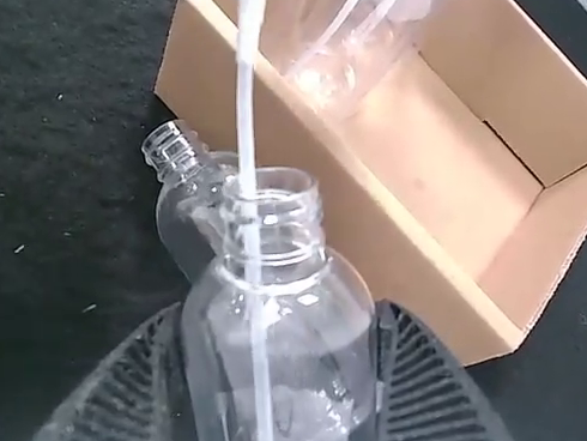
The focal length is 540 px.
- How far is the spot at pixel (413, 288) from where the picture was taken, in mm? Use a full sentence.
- Looking through the camera, the spot at pixel (413, 288) is about 181 millimetres away.
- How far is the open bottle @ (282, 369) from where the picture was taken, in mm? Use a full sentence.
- Looking through the camera, the open bottle @ (282, 369) is about 110 millimetres away.
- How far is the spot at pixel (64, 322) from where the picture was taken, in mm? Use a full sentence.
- Looking through the camera, the spot at pixel (64, 322) is about 165 millimetres away.
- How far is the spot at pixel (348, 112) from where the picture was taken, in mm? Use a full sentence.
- Looking through the camera, the spot at pixel (348, 112) is about 251 millimetres away.
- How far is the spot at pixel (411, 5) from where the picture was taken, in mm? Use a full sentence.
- Looking through the camera, the spot at pixel (411, 5) is about 162 millimetres away.
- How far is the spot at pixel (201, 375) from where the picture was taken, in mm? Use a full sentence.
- Looking through the camera, the spot at pixel (201, 375) is about 115 millimetres away.
